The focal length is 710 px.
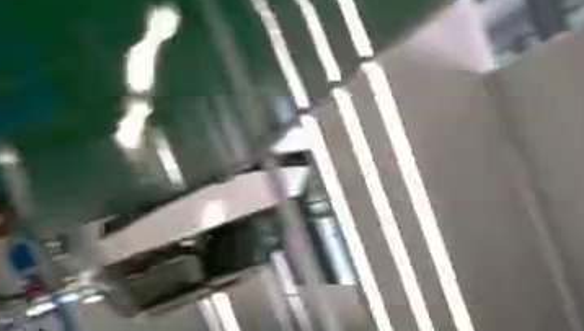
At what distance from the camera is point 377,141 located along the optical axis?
3155mm

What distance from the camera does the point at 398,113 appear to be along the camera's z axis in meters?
3.13

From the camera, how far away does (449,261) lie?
312.1 cm

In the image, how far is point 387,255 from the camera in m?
3.18
